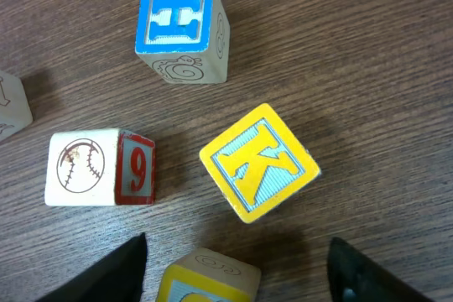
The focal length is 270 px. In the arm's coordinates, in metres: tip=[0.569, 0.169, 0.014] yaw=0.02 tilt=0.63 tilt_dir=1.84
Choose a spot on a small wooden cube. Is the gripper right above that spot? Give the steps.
Small wooden cube: pixel (2, 117)
Going straight down, the gripper lands at: (245, 241)
Error right in the picture ≈ -0.118 m
Error up in the picture ≈ 0.055 m
Picture right, in the arm's axes = (cos(yaw), sin(yaw)) = (cos(0.02), sin(0.02)) = (1.000, 0.020)
Picture up, in the arm's axes = (-sin(yaw), cos(yaw)) = (-0.020, 1.000)
Move = error right × picture right + error up × picture up = -0.118 × (1.000, 0.020) + 0.055 × (-0.020, 1.000) = (-0.119, 0.053) m
Goal = tip + move = (0.569, 0.169) + (-0.119, 0.053) = (0.450, 0.222) m
Distance to move = √((-0.119)² + 0.053²) = 0.130 m
Lined up (within 0.02 m)? 0.130 ≥ 0.02, so no
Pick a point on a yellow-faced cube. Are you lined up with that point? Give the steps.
Yellow-faced cube: pixel (261, 166)
Going straight down, the gripper lands at: (245, 241)
Error right in the picture ≈ 0.010 m
Error up in the picture ≈ 0.028 m
Picture right, in the arm's axes = (cos(yaw), sin(yaw)) = (cos(0.02), sin(0.02)) = (1.000, 0.020)
Picture up, in the arm's axes = (-sin(yaw), cos(yaw)) = (-0.020, 1.000)
Move = error right × picture right + error up × picture up = 0.010 × (1.000, 0.020) + 0.028 × (-0.020, 1.000) = (0.009, 0.028) m
Goal = tip + move = (0.569, 0.169) + (0.009, 0.028) = (0.578, 0.197) m
Distance to move = √(0.009² + 0.028²) = 0.029 m
Lined up (within 0.02 m)? 0.029 ≥ 0.02, so no
